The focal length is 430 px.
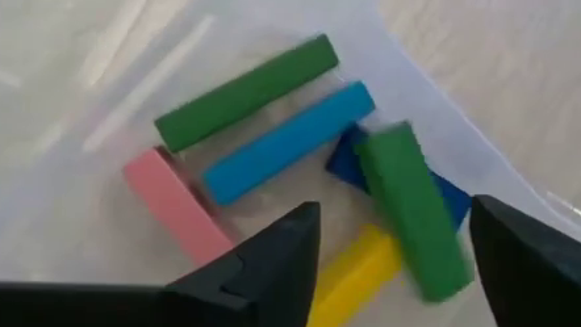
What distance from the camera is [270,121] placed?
191 mm

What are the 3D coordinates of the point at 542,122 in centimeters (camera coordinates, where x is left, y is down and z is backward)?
(-14.2, -2.3, -22.4)

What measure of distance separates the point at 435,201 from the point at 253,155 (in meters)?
0.078

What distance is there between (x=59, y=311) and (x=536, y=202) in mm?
250

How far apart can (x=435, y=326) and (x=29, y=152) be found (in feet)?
0.677

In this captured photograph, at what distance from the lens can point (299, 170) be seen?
196 millimetres

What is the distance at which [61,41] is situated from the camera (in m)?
0.181

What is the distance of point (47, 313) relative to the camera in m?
0.038

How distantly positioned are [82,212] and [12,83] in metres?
0.058

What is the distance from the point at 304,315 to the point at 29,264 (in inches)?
5.85

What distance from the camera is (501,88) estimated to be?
8.57 inches

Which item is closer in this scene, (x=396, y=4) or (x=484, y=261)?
(x=484, y=261)

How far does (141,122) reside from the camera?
190mm

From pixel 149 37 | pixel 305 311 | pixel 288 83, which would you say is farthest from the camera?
pixel 149 37

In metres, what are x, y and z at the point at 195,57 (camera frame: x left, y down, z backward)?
(0.041, -0.047, -0.190)

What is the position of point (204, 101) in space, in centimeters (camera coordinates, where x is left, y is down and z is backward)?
(3.1, -2.3, -16.0)

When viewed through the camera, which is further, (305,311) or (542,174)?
(542,174)

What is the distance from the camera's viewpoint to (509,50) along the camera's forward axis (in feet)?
0.710

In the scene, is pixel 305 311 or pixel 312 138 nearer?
pixel 305 311

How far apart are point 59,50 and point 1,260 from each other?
0.088 meters

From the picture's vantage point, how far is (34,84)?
18.1 cm

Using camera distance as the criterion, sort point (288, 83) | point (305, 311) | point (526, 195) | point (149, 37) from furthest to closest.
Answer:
point (526, 195) → point (149, 37) → point (288, 83) → point (305, 311)

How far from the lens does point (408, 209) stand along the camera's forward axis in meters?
0.173
